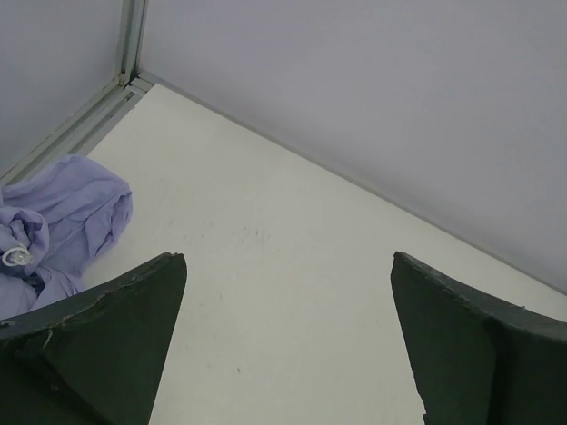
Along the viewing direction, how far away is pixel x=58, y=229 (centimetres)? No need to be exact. It's about 41 cm away.
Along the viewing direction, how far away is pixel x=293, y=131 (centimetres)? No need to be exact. It's about 70 cm away.
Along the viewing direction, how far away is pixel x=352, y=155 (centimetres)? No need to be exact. It's about 71 cm away.
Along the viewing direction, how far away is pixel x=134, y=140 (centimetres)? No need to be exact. It's about 55 cm away.
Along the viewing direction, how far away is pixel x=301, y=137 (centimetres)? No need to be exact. It's about 71 cm away.
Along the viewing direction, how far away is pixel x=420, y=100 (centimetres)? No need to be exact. It's about 61 cm away.
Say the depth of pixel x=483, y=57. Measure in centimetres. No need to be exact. Approximately 55 cm.
